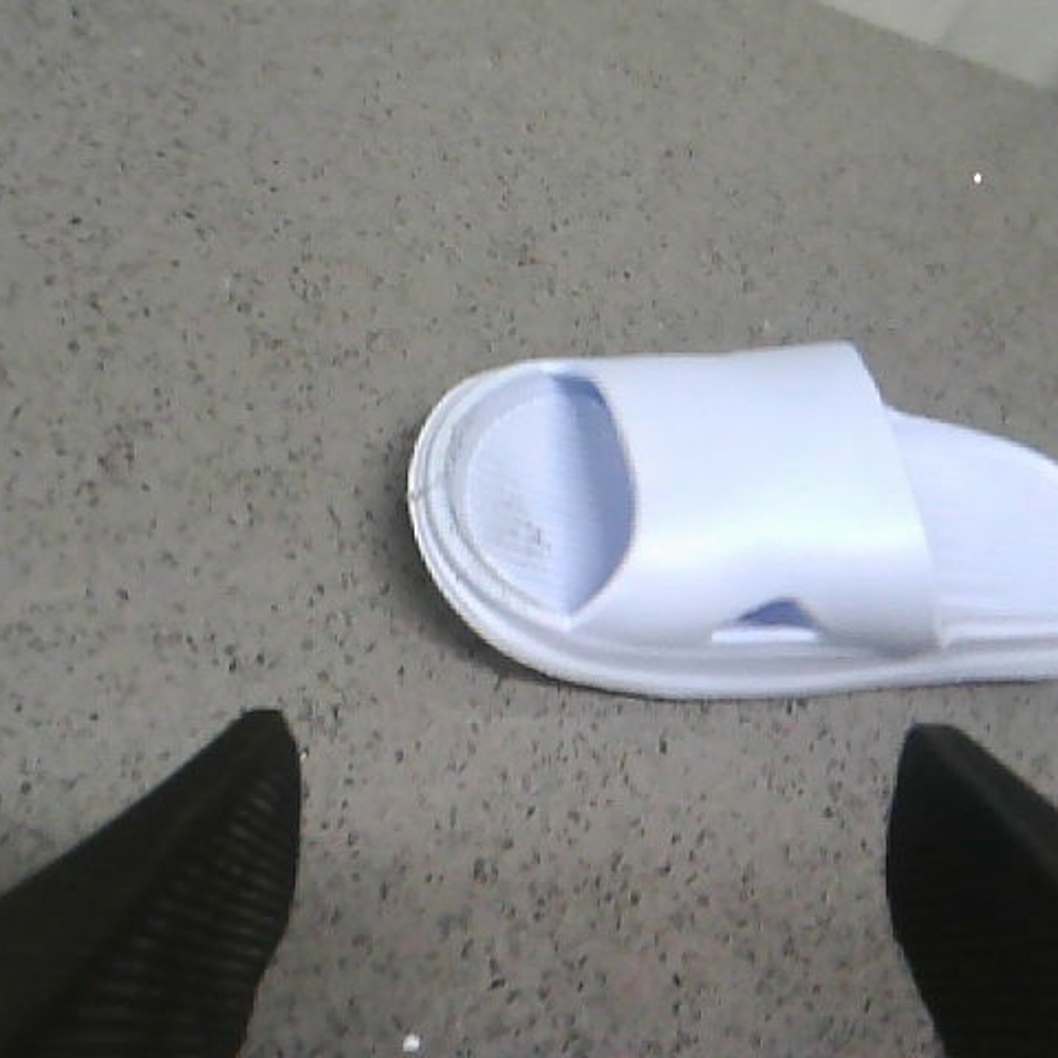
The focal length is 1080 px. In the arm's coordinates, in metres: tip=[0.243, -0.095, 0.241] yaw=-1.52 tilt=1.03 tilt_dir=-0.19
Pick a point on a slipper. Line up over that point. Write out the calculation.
Slipper: at (673, 527)
Spot straight below the gripper: (326, 1015)
Offset right in the picture ≈ 0.056 m
Offset up in the picture ≈ 0.103 m
Picture right, in the arm's axes = (cos(yaw), sin(yaw)) = (cos(-1.52), sin(-1.52)) = (0.051, -0.999)
Picture up, in the arm's axes = (-sin(yaw), cos(yaw)) = (0.999, 0.051)
Move = offset right × picture right + offset up × picture up = 0.056 × (0.051, -0.999) + 0.103 × (0.999, 0.051) = (0.106, -0.051) m
Target = tip + move = (0.243, -0.095) + (0.106, -0.051) = (0.349, -0.146) m
Length of the move = √(0.106² + (-0.051)²) = 0.118 m
Lined up to begin with (within 0.02 m)? 0.118 ≥ 0.02, so no
